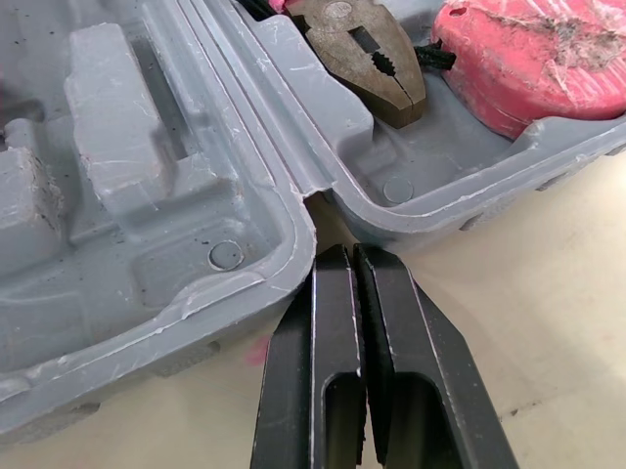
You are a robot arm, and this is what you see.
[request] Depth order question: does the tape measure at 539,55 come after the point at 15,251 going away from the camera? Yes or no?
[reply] Yes
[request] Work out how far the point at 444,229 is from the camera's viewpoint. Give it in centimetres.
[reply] Around 8.5 cm.
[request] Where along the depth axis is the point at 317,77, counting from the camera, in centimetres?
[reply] Looks like 10.4 cm.
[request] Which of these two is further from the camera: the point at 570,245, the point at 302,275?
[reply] That's the point at 570,245.
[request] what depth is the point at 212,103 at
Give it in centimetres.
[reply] Close to 9.7 cm.
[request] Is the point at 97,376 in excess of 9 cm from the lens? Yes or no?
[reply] No
